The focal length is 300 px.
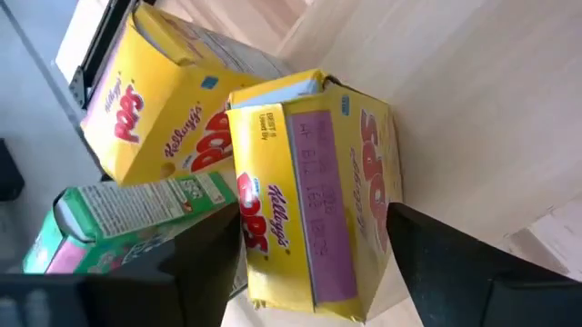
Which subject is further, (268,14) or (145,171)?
(268,14)

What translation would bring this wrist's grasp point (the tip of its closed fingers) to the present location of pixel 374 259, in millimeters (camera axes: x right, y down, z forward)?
(18, 13, -8)

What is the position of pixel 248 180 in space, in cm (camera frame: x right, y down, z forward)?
(-1.3, 0.4, 9.0)

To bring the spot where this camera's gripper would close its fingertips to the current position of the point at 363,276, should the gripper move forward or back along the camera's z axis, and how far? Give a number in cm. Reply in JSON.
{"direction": "back", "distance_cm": 2.1}

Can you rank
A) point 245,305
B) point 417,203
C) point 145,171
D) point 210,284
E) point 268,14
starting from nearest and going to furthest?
point 210,284, point 145,171, point 417,203, point 245,305, point 268,14

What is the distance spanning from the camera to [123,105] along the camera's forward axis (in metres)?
0.117

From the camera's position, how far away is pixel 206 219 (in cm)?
8.7

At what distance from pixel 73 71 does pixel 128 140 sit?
659 mm

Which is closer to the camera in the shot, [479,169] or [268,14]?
[479,169]

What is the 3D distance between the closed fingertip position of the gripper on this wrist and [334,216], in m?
0.027

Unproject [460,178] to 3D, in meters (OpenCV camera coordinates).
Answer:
(0.101, 0.008, 0.176)

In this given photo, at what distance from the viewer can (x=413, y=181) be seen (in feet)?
0.619

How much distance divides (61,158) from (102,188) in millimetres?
3060

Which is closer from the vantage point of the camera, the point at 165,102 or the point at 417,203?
the point at 165,102

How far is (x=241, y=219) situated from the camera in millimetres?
94

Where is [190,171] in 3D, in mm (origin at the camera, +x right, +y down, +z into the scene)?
(-56, 3, 161)

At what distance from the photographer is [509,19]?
0.514 feet

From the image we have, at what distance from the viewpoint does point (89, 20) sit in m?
0.568

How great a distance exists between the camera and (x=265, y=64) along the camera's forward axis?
19.4 centimetres

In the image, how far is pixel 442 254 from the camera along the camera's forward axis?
0.075 m

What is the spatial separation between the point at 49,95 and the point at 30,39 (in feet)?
1.799

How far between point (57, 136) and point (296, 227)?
3.224 m

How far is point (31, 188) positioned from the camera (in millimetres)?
2890

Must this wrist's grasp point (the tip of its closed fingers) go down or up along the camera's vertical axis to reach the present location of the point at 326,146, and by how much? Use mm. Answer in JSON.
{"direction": "up", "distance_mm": 24}

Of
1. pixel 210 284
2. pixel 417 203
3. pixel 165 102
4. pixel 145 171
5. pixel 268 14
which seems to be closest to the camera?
pixel 210 284

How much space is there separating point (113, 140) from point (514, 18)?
0.209 meters

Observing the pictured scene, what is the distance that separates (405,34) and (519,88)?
0.070 m
